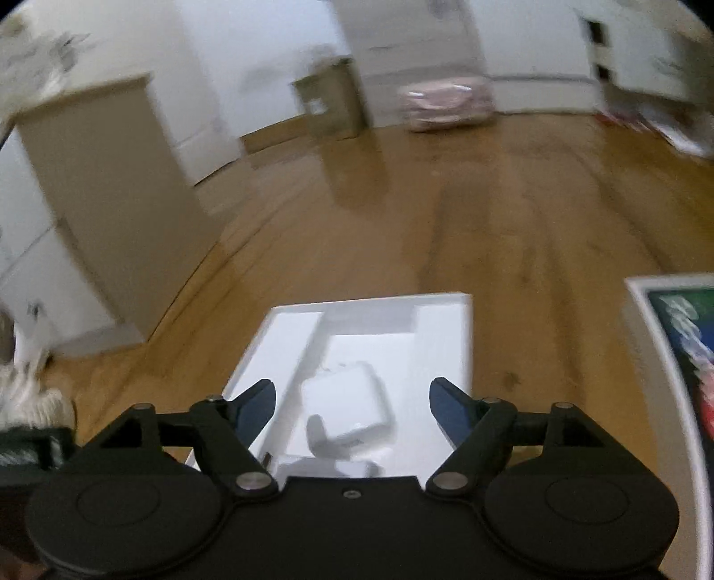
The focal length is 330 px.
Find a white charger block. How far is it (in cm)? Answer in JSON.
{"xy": [346, 405], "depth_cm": 20.2}
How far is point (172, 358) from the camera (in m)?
0.35
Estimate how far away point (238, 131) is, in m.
1.55
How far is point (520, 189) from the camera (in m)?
0.43
